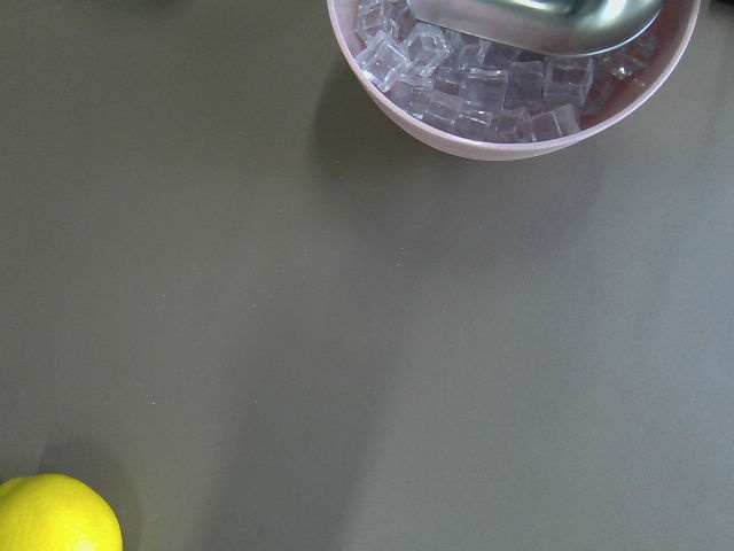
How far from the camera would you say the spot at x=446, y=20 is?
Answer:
I'd estimate 12.2 inches.
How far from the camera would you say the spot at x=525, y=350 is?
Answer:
I'd estimate 13.7 inches.
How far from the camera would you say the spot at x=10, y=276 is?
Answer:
I'd estimate 14.8 inches.
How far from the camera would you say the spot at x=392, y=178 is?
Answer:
I'd estimate 14.5 inches.
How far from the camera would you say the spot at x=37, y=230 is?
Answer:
I'd estimate 15.0 inches.
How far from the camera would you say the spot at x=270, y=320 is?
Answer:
I'd estimate 14.2 inches.
